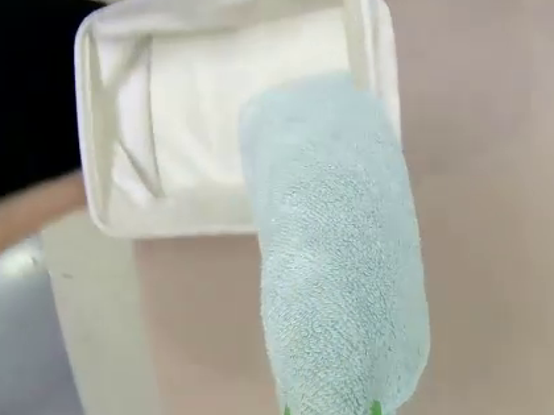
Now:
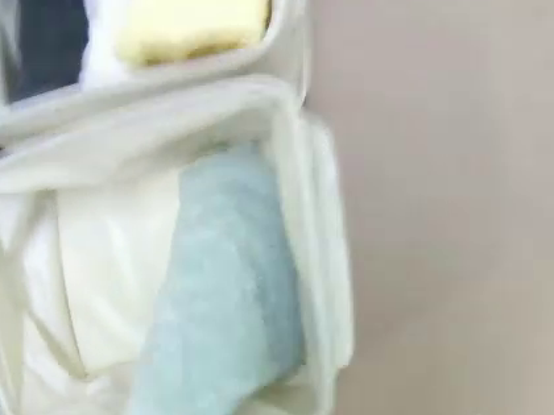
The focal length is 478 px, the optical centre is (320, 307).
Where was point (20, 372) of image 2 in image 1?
[108, 186]
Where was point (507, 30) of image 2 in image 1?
out of view
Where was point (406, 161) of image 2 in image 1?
[455, 31]
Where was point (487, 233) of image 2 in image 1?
[520, 98]
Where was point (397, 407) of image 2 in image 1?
[434, 240]
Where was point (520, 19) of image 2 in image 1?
out of view
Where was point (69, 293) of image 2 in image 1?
[154, 127]
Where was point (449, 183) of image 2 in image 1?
[490, 53]
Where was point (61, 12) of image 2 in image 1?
out of view
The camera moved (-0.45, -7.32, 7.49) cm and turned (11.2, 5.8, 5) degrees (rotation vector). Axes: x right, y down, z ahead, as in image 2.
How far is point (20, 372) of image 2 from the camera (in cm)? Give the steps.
Same point in image 1: (108, 186)
Lens distortion: too large to triangulate
Depth ≈ 36.2 cm
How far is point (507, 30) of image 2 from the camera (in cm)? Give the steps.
Same point in image 1: out of view, so can't triangulate
Depth ≈ 34.8 cm
